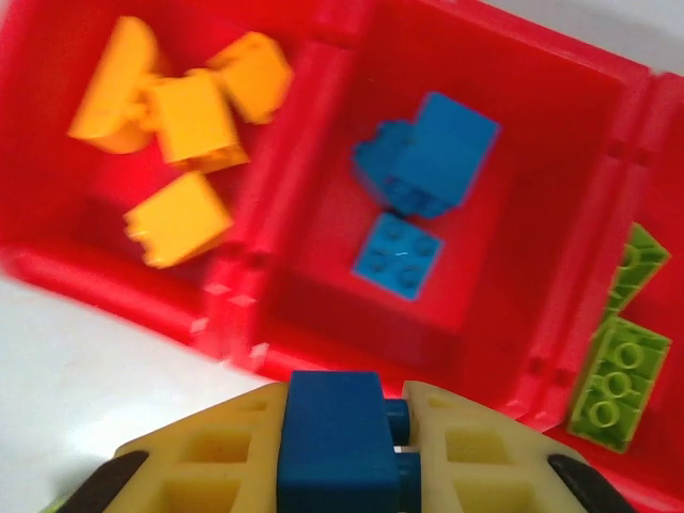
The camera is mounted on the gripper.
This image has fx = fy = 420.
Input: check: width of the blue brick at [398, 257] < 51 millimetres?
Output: yes
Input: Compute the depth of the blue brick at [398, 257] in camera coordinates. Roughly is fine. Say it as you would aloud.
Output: one hundred ninety-three millimetres
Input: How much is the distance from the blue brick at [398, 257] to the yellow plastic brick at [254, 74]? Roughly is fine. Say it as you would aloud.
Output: one hundred fourteen millimetres
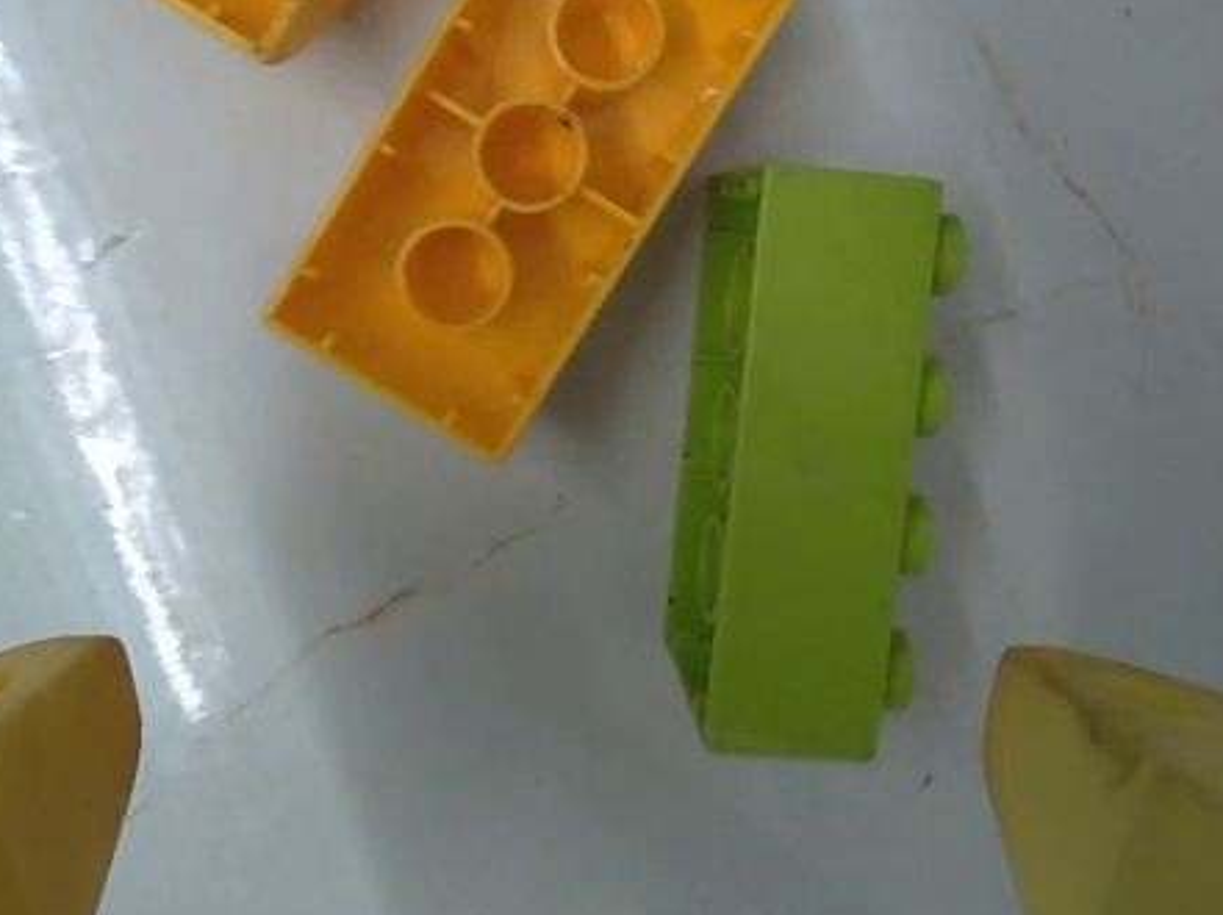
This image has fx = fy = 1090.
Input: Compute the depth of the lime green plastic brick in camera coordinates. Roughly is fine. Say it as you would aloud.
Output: one hundred fourteen millimetres
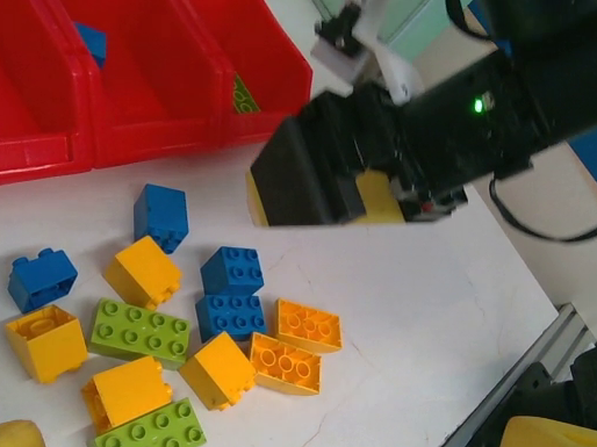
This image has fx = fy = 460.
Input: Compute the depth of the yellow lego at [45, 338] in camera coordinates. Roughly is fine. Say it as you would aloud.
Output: two hundred fifty-six millimetres
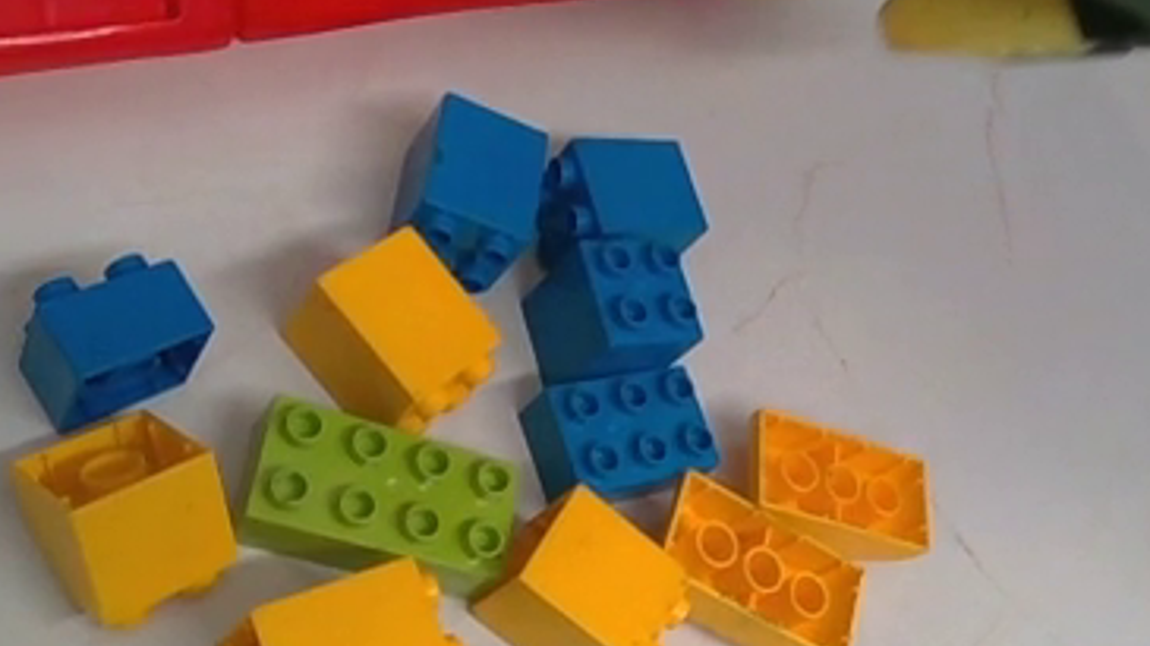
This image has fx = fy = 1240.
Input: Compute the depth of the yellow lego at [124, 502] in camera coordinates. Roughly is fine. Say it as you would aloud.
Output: two hundred fifty-two millimetres
